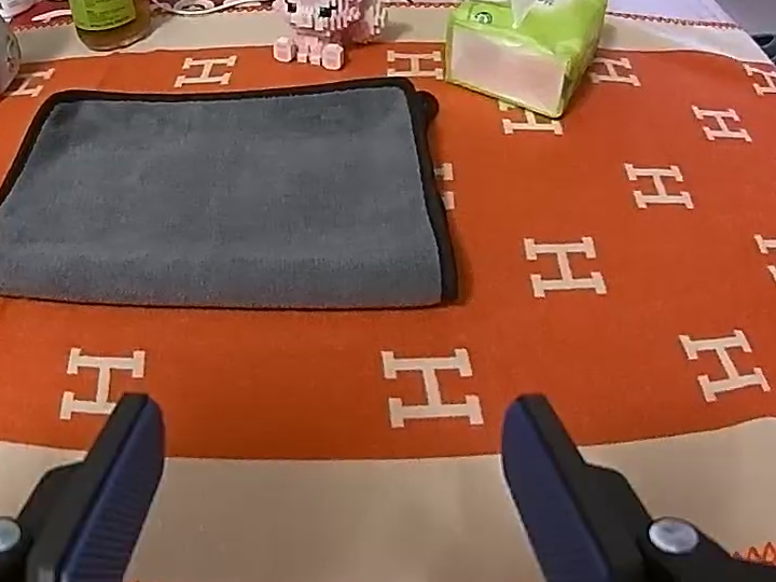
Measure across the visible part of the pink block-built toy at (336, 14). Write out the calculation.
Real size ≈ 9.0 cm
Edge pixels: (275, 10), (382, 17)
Size in the image = √((382 − 275)² + (17 − 10)²) = 107 px
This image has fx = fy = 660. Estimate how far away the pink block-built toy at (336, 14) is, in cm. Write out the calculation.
Distance from the camera = focal length × real size / size in the image = 660 × 9.0 / 107 = 55.5 cm
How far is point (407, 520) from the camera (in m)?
0.283
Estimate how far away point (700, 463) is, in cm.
28.9
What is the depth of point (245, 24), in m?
0.597
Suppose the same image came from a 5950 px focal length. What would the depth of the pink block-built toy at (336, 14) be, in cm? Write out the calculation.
Distance from the camera = focal length × real size / size in the image = 5950 × 9.0 / 107 = 500.5 cm
